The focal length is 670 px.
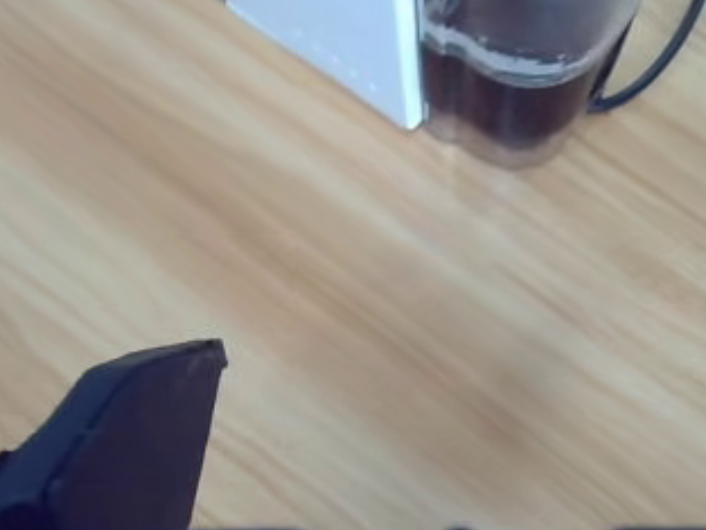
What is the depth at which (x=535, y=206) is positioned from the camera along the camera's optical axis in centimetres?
33.6

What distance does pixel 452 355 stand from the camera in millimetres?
313

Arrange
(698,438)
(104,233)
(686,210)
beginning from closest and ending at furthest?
(698,438) < (686,210) < (104,233)

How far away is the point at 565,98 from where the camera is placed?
29.5 centimetres

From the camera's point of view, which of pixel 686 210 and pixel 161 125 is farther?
pixel 161 125

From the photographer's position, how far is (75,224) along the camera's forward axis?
35.8cm

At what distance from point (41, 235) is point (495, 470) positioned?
0.808 ft

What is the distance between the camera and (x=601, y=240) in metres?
0.33

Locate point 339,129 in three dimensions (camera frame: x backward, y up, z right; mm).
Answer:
(-363, 68, -6)

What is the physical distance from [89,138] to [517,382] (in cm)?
24.7

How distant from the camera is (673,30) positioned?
363mm

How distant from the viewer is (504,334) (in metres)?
0.31

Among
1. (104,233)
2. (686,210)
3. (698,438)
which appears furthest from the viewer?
(104,233)

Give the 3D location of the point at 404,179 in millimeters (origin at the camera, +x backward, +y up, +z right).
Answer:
(-349, 43, 27)

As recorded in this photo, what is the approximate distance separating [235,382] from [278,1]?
180 millimetres

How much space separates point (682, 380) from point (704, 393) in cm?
1.2

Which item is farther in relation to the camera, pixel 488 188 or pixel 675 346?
pixel 488 188

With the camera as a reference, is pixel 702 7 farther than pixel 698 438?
Yes

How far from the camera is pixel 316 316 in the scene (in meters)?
0.33

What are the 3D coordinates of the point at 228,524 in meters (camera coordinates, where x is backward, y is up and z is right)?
(-0.297, -0.115, -0.056)

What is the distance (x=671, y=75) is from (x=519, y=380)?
0.608 ft

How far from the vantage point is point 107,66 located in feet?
1.28

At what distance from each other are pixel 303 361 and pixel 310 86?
14.6cm
